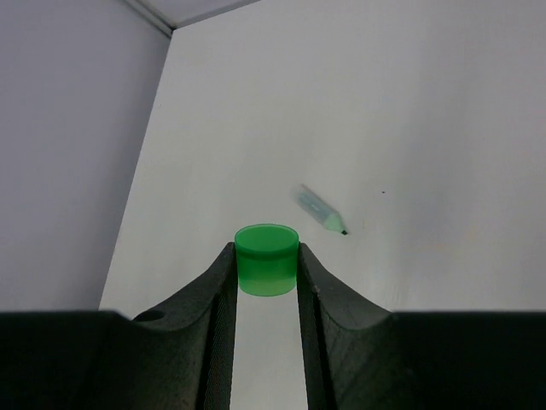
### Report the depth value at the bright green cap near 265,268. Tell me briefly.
The camera is 13.1 cm from the bright green cap near 265,268.

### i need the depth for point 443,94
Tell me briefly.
It's about 39.3 cm away.

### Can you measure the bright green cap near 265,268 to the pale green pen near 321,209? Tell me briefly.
Around 31.3 cm.

